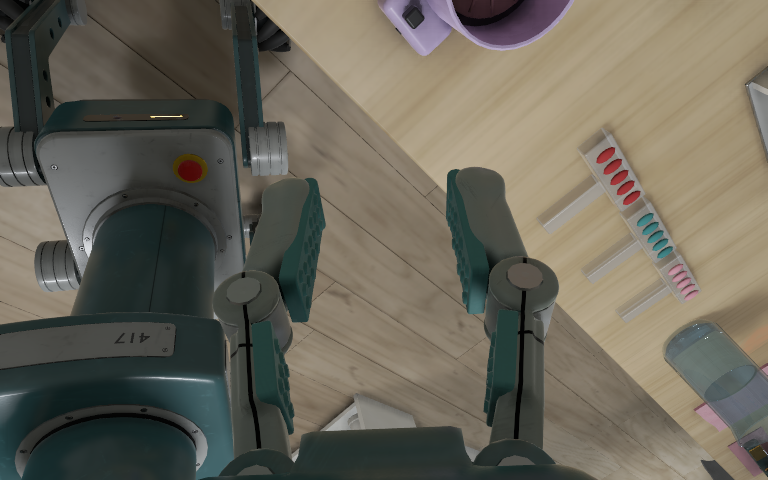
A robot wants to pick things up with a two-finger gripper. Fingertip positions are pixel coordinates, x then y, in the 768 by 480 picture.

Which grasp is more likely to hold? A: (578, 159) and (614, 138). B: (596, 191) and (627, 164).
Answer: A

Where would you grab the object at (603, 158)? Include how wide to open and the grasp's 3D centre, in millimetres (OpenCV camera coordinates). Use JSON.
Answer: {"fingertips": [[580, 163], [613, 133]], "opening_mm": 40, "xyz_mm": [202, -87, 472]}

